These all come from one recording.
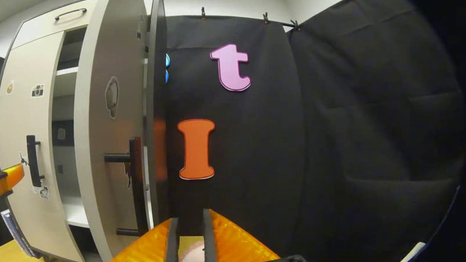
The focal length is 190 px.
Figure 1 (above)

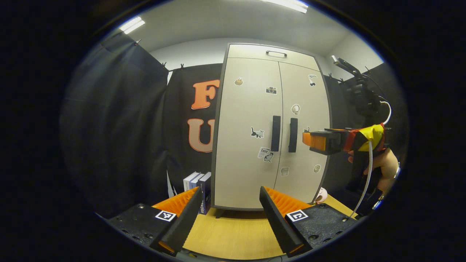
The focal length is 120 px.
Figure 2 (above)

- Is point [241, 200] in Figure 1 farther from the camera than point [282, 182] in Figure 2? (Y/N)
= Y
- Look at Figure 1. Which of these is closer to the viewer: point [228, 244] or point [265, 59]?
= point [228, 244]
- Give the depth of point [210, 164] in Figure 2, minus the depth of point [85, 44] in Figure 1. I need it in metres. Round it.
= 0.89
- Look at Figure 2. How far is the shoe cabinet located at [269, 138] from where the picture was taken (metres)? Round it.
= 0.44
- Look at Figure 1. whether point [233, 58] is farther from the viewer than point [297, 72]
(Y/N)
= N
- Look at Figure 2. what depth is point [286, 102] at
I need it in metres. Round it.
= 0.43
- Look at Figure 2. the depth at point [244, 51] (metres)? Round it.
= 0.46
